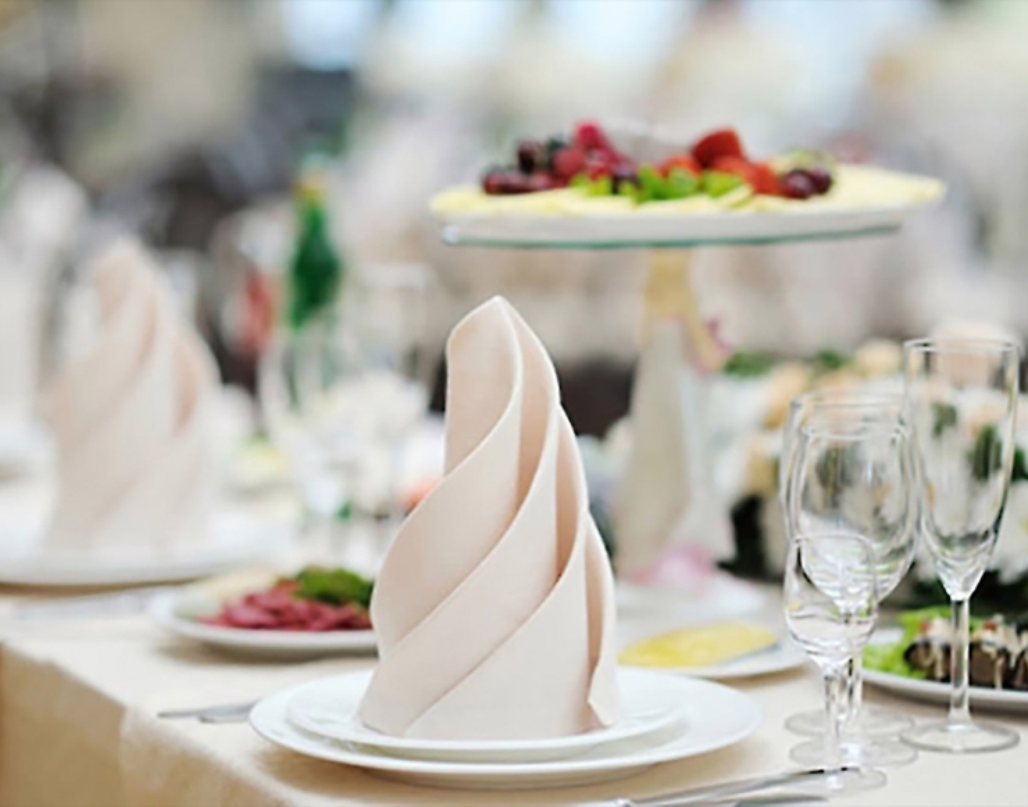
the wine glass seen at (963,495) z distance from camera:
1.68 metres
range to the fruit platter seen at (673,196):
2.02 metres
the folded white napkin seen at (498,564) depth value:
1.63 metres
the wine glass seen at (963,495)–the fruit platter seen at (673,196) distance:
0.41 metres
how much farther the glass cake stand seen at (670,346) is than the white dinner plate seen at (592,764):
0.58 metres
